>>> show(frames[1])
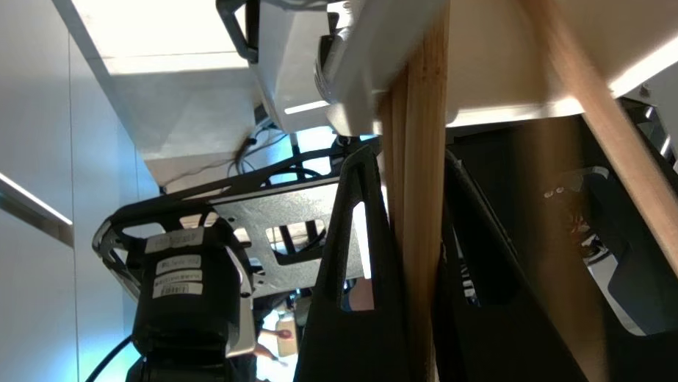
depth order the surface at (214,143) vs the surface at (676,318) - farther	The surface at (214,143).
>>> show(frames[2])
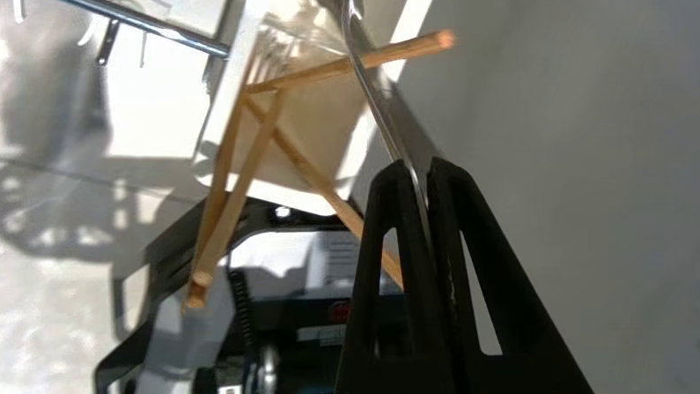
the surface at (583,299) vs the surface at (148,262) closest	The surface at (583,299).
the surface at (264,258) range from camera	70.7 centimeters.
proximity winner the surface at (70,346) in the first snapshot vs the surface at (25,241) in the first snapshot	The surface at (25,241) in the first snapshot.
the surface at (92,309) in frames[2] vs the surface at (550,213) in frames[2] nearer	The surface at (550,213) in frames[2].
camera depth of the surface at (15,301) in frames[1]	48.4 centimeters.
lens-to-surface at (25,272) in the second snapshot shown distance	87.1 centimeters.
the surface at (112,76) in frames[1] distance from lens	109.4 centimeters.
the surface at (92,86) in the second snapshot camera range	78.3 centimeters.
